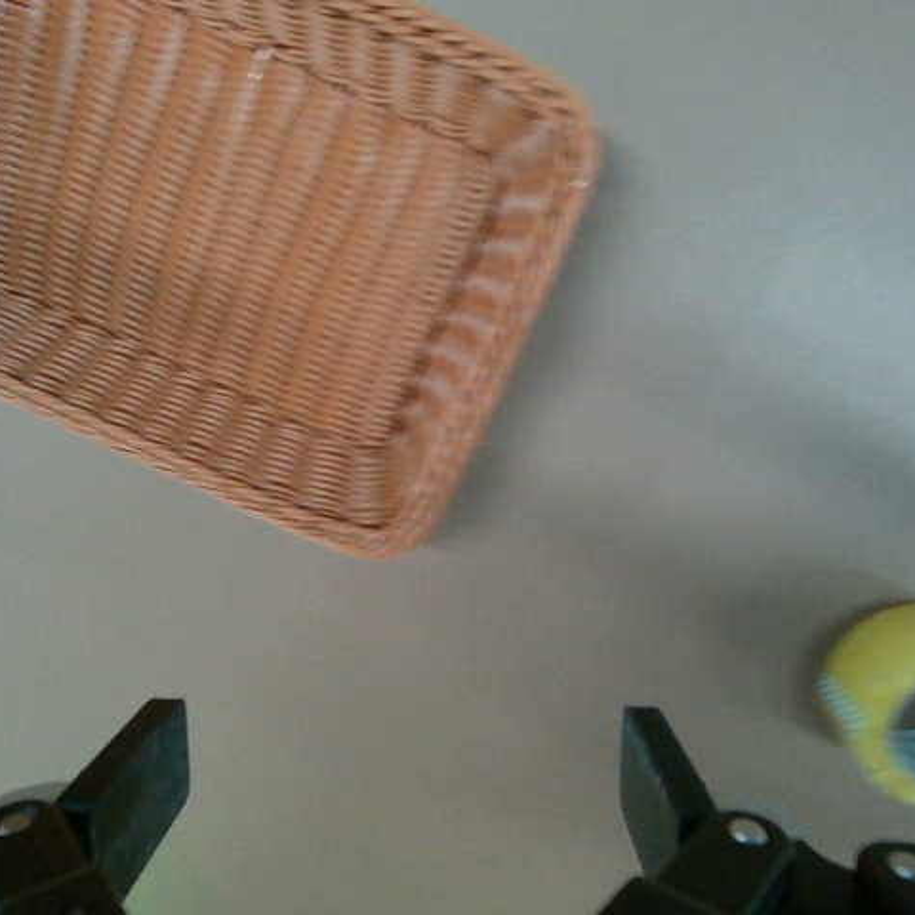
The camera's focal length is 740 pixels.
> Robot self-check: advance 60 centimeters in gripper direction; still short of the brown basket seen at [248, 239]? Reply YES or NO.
NO
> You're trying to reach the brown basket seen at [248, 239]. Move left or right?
left
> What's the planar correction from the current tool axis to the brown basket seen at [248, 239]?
left: 9.9 centimeters; up: 16.3 centimeters
